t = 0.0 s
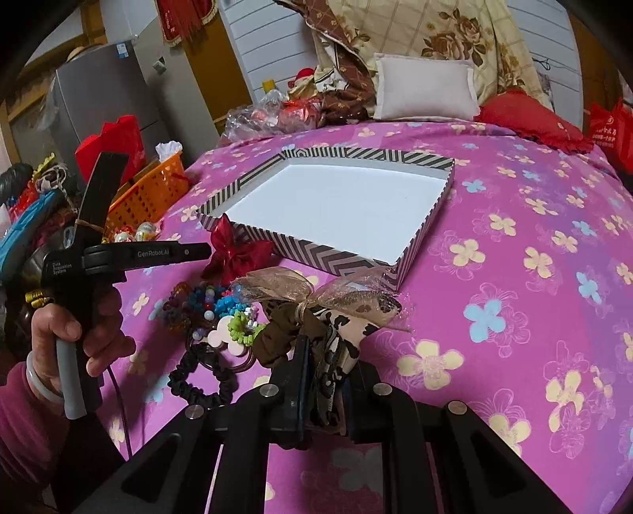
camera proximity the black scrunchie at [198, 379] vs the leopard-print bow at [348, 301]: the leopard-print bow
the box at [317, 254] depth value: 9 inches
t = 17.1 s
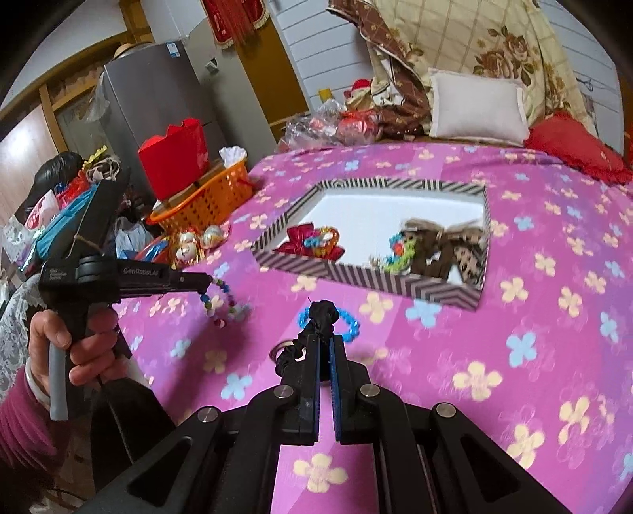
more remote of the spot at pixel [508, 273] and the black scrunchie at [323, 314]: the spot at pixel [508, 273]
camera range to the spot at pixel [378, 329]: 10 inches
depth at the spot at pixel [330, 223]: 17 inches
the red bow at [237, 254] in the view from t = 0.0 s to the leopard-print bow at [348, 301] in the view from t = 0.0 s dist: 7 inches
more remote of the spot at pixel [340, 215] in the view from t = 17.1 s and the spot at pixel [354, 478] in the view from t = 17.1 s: the spot at pixel [340, 215] in the view from t = 17.1 s
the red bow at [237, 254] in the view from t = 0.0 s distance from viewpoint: 10 inches
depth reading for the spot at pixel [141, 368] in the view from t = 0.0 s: 8 inches
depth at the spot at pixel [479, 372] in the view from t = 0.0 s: 5 inches
